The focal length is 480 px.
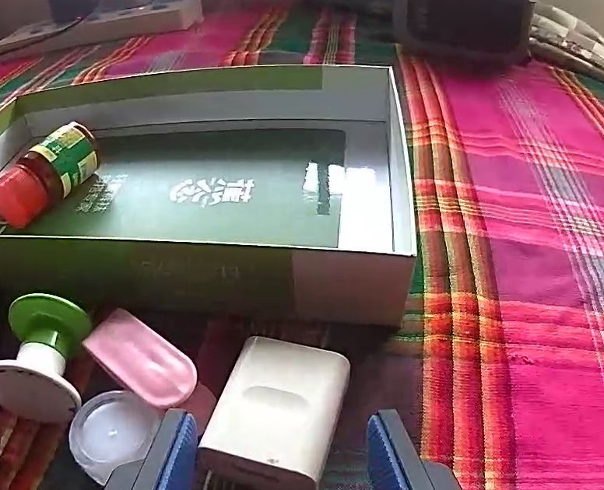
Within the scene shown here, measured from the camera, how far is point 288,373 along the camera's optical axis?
129 mm

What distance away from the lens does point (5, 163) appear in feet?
0.866

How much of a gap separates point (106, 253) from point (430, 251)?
12.5 centimetres

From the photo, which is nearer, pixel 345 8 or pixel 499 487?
pixel 499 487

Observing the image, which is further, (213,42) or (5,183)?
(213,42)

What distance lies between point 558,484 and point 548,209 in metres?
0.141

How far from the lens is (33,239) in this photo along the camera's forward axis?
15.2 centimetres

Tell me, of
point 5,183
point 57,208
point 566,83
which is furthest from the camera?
point 566,83

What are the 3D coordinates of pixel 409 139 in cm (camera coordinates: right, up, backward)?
(6.1, 6.1, -26.4)

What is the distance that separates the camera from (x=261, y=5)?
0.527 meters

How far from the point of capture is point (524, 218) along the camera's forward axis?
0.210 meters

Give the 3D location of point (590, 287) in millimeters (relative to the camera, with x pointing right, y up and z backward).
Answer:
(122, -14, -176)

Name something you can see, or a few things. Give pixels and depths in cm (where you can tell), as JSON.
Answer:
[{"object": "small clear jar", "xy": [114, 435]}, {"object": "white power adapter", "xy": [281, 396], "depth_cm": 12.3}, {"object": "green-and-white spool", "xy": [43, 357], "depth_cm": 12.9}, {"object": "shallow green box", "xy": [156, 271], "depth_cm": 15.6}, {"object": "red-capped bottle", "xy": [47, 173], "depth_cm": 20.6}, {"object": "pink case", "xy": [141, 357], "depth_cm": 13.0}]

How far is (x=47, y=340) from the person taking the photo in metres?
0.135

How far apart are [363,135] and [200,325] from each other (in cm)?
14.3

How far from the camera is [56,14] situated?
0.471 meters

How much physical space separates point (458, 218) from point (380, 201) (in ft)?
0.120

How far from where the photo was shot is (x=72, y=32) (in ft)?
1.528
